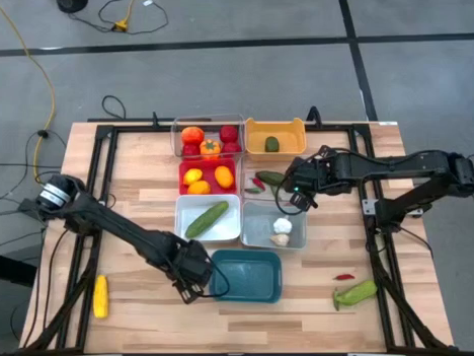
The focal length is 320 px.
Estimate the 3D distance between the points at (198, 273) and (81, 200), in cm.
28.8
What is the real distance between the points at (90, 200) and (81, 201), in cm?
1.7
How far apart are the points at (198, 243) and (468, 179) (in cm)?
63.5
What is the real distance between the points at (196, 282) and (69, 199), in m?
0.332
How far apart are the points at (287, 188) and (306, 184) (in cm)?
4.7
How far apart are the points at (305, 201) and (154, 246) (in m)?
0.410
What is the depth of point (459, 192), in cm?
67.3
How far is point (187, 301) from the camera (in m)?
0.798
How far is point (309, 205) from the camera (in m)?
0.862
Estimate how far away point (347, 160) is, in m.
0.690
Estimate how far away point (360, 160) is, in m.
0.687
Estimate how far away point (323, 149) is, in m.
0.850
